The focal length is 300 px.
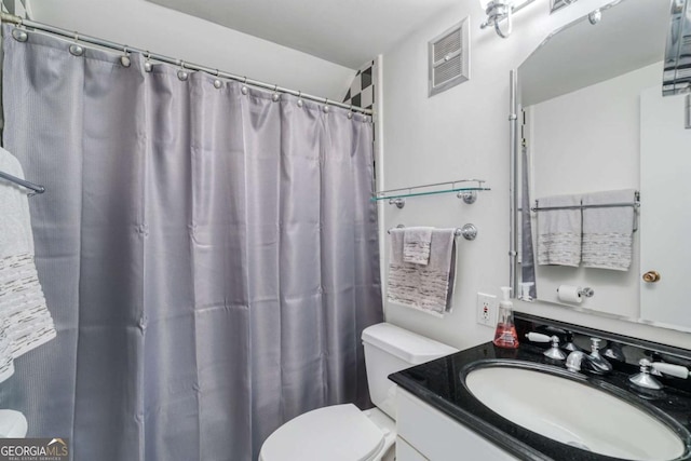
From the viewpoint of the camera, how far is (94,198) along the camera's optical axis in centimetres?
112

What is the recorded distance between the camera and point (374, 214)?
176 cm

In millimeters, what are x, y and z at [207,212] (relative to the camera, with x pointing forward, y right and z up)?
(1295, -597, 80)

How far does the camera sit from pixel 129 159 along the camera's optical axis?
115 centimetres

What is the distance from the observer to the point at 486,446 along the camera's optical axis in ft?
2.02

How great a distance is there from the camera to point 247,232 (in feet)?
4.48

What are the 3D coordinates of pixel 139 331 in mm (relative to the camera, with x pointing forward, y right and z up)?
(1120, -772, -381)

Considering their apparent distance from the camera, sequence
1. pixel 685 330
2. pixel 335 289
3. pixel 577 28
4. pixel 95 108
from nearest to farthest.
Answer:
1. pixel 685 330
2. pixel 577 28
3. pixel 95 108
4. pixel 335 289

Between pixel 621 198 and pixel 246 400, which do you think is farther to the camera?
pixel 246 400

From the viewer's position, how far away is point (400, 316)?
5.25 ft

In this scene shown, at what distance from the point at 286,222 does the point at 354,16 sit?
1020 mm

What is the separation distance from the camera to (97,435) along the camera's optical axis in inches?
43.7

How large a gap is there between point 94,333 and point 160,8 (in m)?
1.41

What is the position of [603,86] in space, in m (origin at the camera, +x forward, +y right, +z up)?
(0.89, 0.77, 0.43)

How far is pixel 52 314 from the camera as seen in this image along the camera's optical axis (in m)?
1.03

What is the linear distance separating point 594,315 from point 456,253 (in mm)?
496

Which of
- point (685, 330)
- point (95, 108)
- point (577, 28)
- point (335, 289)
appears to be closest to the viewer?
point (685, 330)

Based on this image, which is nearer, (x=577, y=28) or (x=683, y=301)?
(x=683, y=301)

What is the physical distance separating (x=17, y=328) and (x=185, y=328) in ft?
1.66

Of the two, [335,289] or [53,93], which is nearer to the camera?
[53,93]

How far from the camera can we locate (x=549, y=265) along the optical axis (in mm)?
1008

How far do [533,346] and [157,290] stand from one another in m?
1.42

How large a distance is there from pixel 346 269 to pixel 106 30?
5.13 ft
